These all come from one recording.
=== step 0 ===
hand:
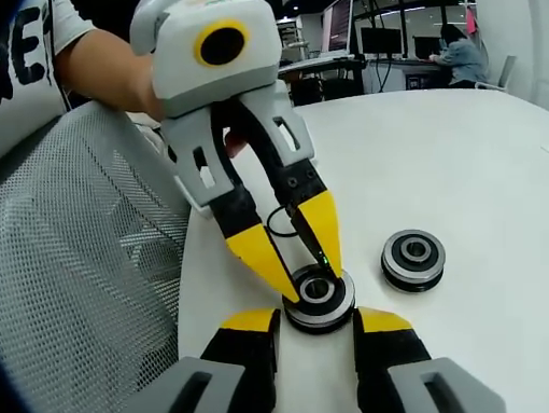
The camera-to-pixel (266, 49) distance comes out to 103 mm.
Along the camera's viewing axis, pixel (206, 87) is 110 mm out.
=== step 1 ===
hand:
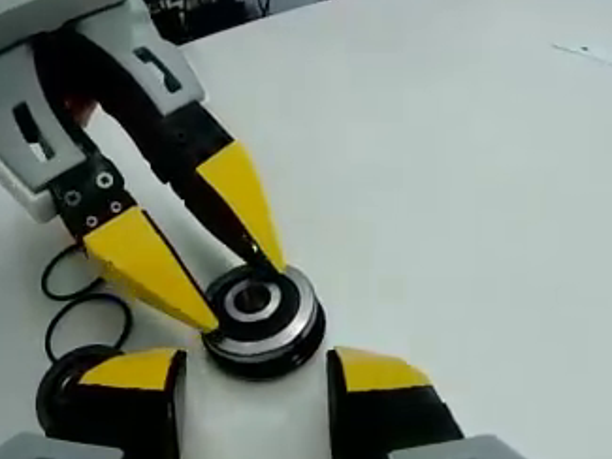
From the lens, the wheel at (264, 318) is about 126 mm away.
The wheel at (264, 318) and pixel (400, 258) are 66 mm apart.
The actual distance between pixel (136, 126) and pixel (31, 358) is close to 114 mm.
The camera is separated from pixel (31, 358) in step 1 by 139 mm.
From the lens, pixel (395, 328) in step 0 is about 72 mm away.
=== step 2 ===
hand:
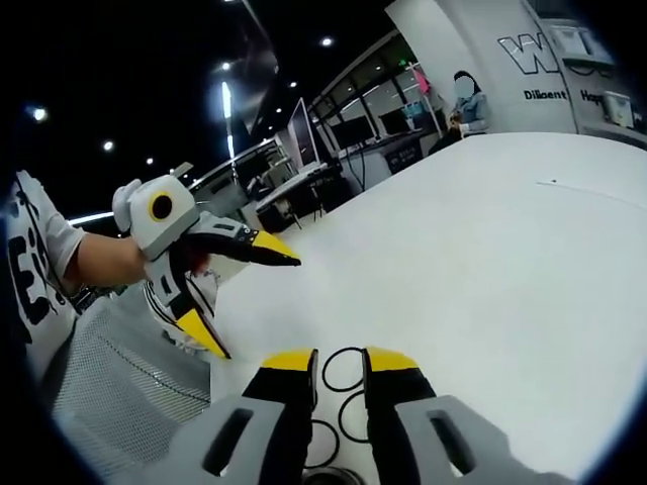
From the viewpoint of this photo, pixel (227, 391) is 176 mm away.
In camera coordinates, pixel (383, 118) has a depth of 2822 mm.
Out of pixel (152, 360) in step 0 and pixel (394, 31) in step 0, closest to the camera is pixel (152, 360) in step 0.
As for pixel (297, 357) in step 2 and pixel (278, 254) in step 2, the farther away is pixel (278, 254) in step 2.
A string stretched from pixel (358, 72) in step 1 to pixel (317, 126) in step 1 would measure 108 mm.
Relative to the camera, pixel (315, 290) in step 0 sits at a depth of 118 mm.
